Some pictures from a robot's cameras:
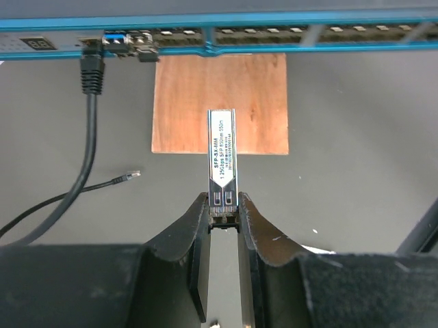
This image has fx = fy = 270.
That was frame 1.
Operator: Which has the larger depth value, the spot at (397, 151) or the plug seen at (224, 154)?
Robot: spot at (397, 151)
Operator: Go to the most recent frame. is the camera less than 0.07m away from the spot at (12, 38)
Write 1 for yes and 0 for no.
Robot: 0
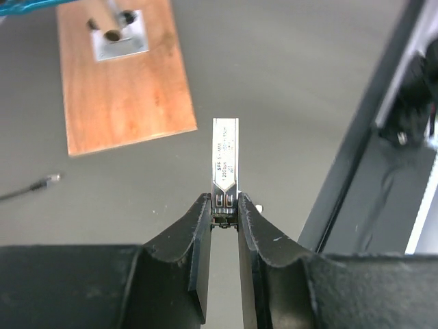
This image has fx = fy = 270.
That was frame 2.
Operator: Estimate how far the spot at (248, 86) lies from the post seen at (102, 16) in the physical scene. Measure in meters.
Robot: 0.263
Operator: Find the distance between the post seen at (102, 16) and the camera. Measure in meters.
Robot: 0.409
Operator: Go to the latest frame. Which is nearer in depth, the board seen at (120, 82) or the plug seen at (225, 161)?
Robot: plug
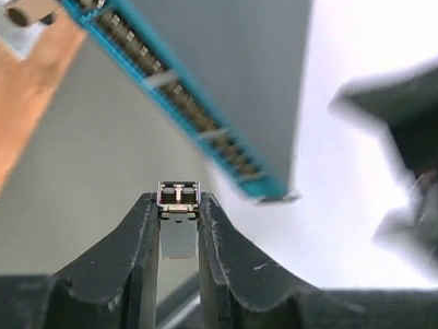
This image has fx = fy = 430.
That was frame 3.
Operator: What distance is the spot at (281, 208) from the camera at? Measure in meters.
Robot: 0.913
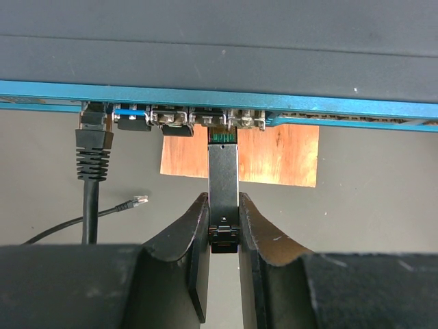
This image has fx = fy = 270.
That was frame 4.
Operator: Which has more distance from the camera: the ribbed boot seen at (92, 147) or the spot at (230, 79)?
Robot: ribbed boot seen at (92, 147)
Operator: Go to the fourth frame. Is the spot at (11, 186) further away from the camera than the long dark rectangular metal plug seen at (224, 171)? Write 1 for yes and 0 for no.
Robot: 1
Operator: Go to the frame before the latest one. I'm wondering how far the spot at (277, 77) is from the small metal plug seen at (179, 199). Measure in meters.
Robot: 0.308
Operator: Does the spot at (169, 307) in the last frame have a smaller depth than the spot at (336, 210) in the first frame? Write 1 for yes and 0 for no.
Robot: 1
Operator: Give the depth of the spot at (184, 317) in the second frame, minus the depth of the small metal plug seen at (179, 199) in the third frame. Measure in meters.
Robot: -0.067
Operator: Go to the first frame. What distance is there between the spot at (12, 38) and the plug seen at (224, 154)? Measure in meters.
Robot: 0.158
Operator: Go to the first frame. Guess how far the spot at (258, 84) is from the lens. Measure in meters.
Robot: 0.454
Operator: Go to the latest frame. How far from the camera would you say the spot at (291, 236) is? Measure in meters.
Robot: 0.386
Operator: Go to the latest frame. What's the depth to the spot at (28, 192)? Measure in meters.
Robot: 0.378
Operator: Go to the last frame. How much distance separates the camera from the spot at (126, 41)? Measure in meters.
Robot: 0.091
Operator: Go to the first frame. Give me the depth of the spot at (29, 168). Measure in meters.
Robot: 0.434
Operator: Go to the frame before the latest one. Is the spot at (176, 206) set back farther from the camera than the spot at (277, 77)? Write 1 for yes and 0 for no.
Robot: 0
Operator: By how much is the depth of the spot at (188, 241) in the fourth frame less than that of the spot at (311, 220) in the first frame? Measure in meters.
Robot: 0.352
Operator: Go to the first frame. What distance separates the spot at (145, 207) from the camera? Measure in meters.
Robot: 0.430
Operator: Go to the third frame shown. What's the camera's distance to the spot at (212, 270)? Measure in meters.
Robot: 0.084
